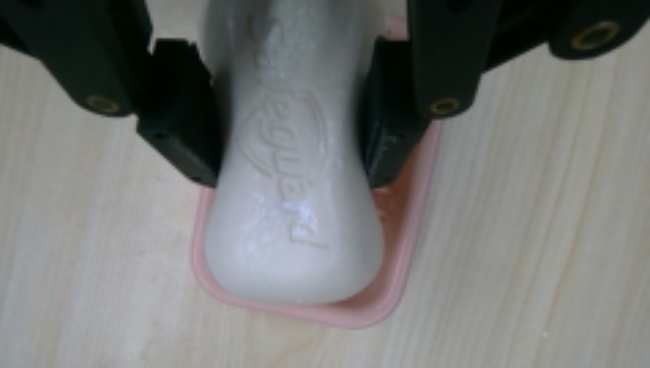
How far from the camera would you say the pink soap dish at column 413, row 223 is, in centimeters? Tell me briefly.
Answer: Roughly 13.0 centimetres.
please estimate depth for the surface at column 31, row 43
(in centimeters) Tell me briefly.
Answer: It's roughly 5.2 centimetres from the lens.
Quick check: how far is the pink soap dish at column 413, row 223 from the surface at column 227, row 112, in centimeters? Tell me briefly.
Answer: Looks like 8.4 centimetres.
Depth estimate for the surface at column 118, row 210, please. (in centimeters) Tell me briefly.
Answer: Depth: 15.7 centimetres.
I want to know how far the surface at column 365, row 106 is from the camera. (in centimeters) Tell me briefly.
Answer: Roughly 8.1 centimetres from the viewpoint.
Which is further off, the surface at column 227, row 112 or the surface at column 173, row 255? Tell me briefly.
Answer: the surface at column 173, row 255
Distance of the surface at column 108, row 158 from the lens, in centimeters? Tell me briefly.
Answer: Roughly 15.7 centimetres.
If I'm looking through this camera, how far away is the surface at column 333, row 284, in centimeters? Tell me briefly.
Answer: Close to 7.5 centimetres.
